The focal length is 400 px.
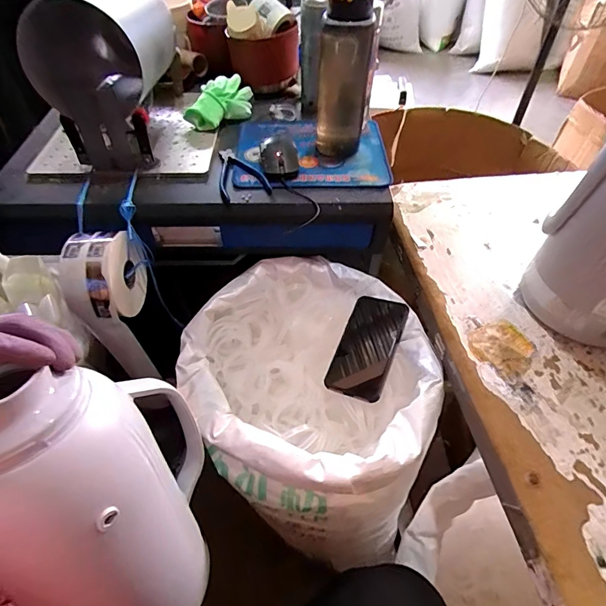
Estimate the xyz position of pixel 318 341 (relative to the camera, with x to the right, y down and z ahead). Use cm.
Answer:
(2.6, 6.2, 65.9)

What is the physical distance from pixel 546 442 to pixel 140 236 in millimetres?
623

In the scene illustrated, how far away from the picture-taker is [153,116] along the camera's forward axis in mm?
743

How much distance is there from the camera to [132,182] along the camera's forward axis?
61.7 cm

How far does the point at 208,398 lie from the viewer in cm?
59.5

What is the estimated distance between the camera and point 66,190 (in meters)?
0.612

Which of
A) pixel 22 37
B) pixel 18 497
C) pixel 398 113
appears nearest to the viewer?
pixel 18 497

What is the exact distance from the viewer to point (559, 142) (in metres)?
1.409

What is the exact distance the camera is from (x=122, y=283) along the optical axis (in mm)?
595

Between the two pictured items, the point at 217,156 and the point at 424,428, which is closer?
the point at 424,428

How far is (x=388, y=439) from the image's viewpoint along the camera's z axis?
0.502 metres

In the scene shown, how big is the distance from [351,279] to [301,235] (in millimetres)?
111

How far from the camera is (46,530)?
28.3 centimetres

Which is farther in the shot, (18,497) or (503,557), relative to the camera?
(503,557)

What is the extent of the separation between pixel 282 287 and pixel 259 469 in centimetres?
28.8

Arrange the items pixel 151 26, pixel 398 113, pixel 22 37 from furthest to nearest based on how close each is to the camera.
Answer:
pixel 398 113, pixel 151 26, pixel 22 37

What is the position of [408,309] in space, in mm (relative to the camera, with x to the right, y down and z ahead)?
(163, 10, 631)

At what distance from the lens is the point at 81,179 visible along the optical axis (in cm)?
62.2

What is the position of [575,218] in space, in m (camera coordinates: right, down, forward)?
(0.317, -0.098, 0.477)

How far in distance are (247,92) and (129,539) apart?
2.402 feet

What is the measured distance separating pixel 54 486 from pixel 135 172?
497mm

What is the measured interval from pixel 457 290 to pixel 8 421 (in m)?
0.542

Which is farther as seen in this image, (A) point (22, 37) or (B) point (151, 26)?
(B) point (151, 26)
